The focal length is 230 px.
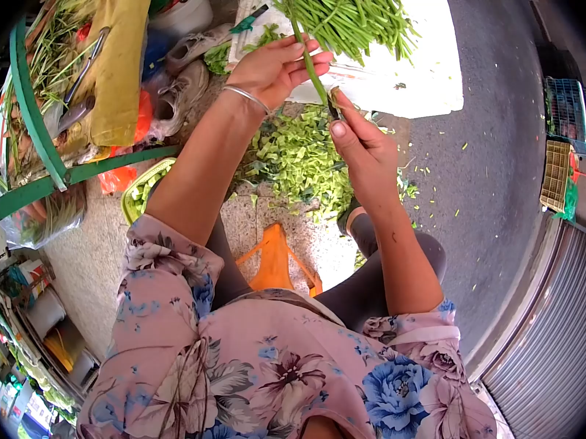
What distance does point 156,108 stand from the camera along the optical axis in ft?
1.744

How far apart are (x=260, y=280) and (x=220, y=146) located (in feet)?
1.254

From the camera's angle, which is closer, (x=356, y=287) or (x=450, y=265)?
(x=356, y=287)

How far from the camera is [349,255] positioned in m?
0.808

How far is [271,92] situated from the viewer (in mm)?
217

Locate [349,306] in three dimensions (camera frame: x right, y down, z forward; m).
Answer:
(0.105, 0.160, 0.387)

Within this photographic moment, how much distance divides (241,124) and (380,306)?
1.151 feet

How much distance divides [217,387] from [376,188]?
239 mm

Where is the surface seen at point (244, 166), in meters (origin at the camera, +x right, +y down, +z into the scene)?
(-0.156, -0.171, 0.697)

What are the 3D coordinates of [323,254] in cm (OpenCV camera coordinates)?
(11.3, 12.8, 81.0)

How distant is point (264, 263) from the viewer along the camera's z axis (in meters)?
0.572

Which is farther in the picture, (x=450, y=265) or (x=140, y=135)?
(x=450, y=265)

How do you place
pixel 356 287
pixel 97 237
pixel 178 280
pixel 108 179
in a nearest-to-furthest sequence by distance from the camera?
1. pixel 178 280
2. pixel 356 287
3. pixel 108 179
4. pixel 97 237

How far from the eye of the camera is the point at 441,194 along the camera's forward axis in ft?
3.275

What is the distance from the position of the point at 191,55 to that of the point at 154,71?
12.9cm

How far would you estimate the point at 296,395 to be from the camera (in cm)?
12.7

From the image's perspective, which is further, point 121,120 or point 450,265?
point 450,265

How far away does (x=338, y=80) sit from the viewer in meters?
0.429

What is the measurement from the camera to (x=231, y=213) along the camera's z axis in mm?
746

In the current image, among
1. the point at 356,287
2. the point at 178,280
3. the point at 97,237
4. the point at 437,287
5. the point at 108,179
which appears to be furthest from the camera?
the point at 97,237

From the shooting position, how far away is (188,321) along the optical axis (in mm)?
183

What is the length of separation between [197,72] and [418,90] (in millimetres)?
621

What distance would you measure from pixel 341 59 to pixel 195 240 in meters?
0.448
